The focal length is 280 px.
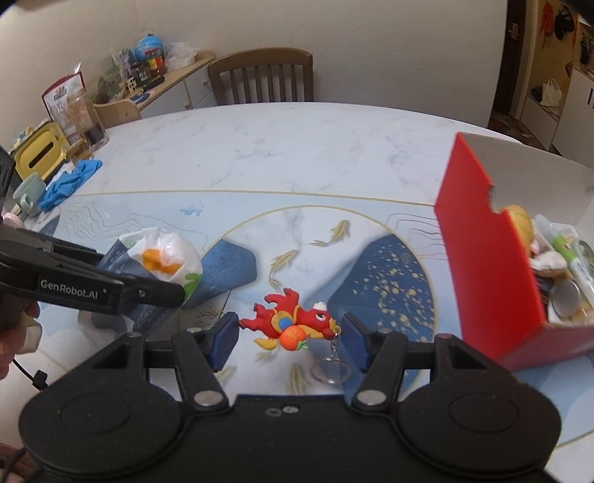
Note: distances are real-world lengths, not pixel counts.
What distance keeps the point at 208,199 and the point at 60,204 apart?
1.272 feet

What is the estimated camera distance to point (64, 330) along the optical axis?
245 millimetres

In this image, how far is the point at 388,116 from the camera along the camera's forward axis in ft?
1.499

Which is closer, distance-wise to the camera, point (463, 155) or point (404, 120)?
point (463, 155)

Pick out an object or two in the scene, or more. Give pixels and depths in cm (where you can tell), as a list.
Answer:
- red dragon keychain [293, 323]: 13.8 cm
- red box [494, 268]: 16.3 cm
- blue fish-pattern mat [390, 290]: 24.4 cm
- green mug [30, 193]
- glass jar [87, 123]
- table [282, 149]: 40.8 cm

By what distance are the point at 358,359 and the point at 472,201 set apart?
18.5 cm

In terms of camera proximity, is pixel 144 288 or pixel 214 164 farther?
pixel 214 164

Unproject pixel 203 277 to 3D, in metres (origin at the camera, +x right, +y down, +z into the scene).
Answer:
(-0.092, 0.024, 0.275)

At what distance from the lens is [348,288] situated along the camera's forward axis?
25.1 cm

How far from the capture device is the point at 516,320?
0.416 ft

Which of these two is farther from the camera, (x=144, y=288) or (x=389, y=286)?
(x=389, y=286)

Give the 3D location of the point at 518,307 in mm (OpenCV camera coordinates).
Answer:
(141, 33, 127)

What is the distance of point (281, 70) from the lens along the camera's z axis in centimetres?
95.6

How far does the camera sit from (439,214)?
285 mm

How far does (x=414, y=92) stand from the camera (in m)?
0.962

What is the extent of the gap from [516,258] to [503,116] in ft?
10.244

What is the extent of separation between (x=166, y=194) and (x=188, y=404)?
37.9 cm

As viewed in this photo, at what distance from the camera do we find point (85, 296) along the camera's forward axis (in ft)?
0.396
